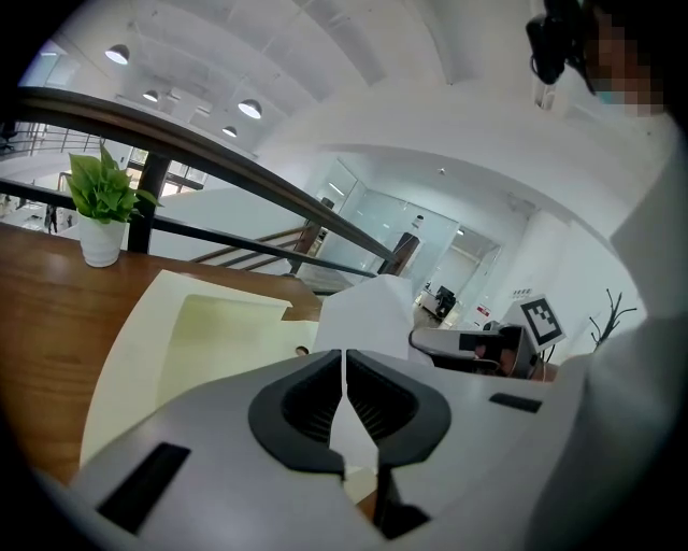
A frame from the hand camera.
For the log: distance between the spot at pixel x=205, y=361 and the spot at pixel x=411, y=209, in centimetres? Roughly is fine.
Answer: About 399 centimetres.
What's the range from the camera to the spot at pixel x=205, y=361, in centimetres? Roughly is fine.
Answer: About 17 centimetres.
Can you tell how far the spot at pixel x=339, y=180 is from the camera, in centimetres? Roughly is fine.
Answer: About 354 centimetres.
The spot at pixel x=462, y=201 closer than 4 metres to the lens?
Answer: Yes.
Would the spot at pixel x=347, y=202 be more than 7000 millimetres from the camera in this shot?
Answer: No.
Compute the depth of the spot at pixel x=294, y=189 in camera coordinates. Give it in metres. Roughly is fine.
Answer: About 0.47 metres.
